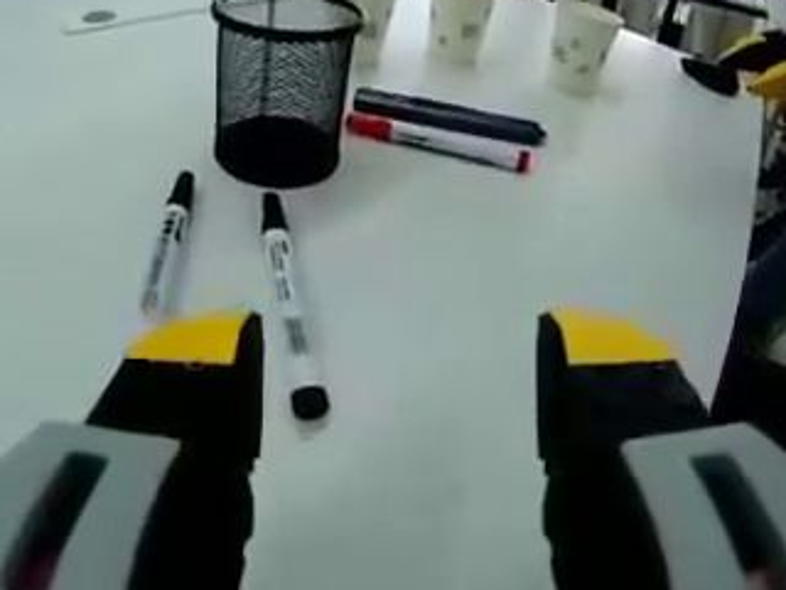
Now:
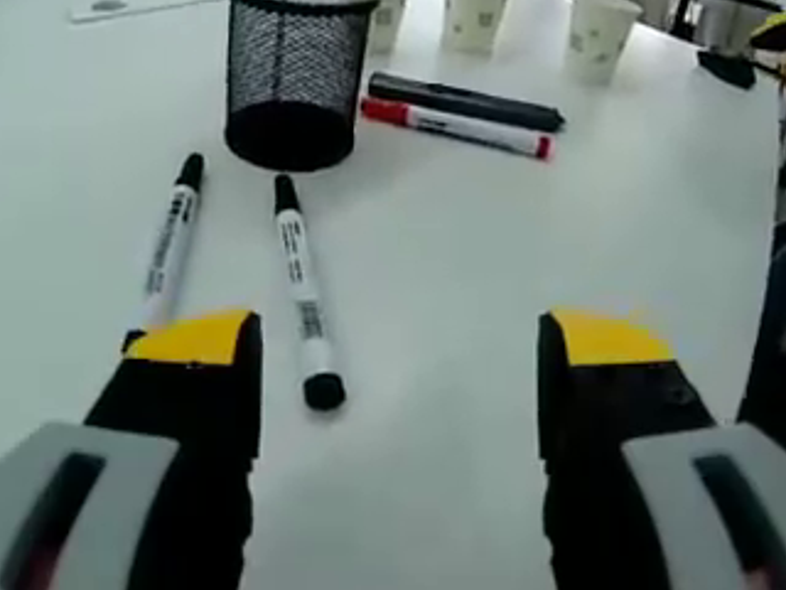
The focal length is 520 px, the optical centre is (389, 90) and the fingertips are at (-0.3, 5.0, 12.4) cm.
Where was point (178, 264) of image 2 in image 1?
[171, 282]
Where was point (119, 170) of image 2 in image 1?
[110, 187]
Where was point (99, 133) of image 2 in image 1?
[92, 150]
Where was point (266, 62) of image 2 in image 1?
[254, 84]
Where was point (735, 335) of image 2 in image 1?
[711, 342]
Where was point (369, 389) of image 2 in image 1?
[355, 402]
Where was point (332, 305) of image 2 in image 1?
[317, 321]
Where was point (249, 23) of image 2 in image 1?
[236, 48]
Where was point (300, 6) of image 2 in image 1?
[286, 32]
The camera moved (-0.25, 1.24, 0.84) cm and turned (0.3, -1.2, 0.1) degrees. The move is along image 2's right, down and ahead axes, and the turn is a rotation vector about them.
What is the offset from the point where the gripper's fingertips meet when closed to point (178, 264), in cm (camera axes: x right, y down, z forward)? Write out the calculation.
Same point in image 1: (171, 282)
Lens distortion: too large to triangulate
Estimated depth ≈ 19.9 cm
Right of the camera ≈ -9.0 cm
Down from the camera ≈ 7.3 cm
From the fingertips = (right, down, depth) − fingertips = (-9.0, 7.3, 19.9) − (-0.3, 5.0, 12.4) = (-8.7, 2.3, 7.5) cm
Would closing now pinch that exact spot? no
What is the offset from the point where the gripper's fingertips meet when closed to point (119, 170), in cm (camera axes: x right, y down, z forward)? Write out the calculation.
Same point in image 1: (110, 187)
Lens distortion: too large to triangulate
Estimated depth ≈ 25.9 cm
Right of the camera ≈ -15.0 cm
Down from the camera ≈ 4.4 cm
From the fingertips = (right, down, depth) − fingertips = (-15.0, 4.4, 25.9) − (-0.3, 5.0, 12.4) = (-14.7, -0.6, 13.5) cm
Would closing now pinch that exact spot? no
